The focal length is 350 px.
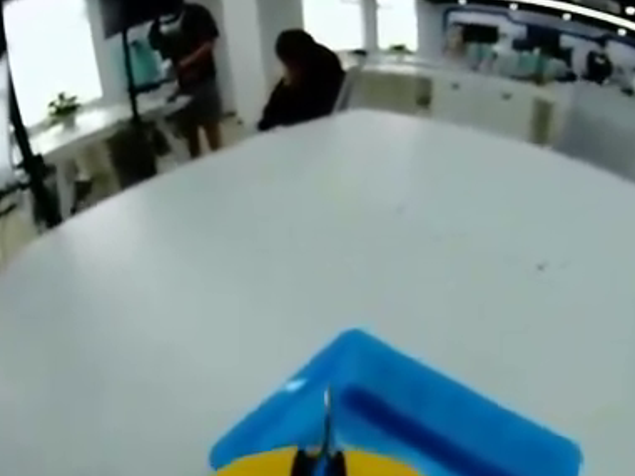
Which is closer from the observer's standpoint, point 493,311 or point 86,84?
point 493,311

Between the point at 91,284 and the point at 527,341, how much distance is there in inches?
18.90

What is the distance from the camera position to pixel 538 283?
327 millimetres

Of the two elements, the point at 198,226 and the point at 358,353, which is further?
the point at 198,226

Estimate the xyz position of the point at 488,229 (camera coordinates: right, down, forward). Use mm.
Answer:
(222, -15, 423)

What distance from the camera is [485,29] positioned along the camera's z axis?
3.863 meters

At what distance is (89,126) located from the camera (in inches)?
73.58

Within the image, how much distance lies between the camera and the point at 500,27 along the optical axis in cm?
394.7

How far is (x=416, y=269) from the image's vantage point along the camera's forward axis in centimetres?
35.9

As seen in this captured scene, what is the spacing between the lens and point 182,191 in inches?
23.30

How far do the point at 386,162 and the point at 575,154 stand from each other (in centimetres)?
100.4

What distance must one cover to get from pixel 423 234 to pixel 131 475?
388 mm

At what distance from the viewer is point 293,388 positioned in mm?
189

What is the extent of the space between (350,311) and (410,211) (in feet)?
0.700

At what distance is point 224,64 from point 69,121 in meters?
2.056

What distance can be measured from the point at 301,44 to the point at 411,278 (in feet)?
4.326

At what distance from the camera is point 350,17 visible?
186.23 inches

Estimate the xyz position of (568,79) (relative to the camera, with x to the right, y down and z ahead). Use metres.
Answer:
(3.422, -2.305, 3.625)

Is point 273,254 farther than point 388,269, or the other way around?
point 273,254

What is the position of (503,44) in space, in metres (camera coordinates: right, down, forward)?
(2.627, -2.855, 4.023)

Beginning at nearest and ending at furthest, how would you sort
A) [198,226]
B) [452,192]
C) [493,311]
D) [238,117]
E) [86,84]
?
[493,311]
[198,226]
[452,192]
[86,84]
[238,117]

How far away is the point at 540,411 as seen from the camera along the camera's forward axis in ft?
0.664

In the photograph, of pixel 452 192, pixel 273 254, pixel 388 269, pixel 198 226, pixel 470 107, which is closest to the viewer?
pixel 388 269
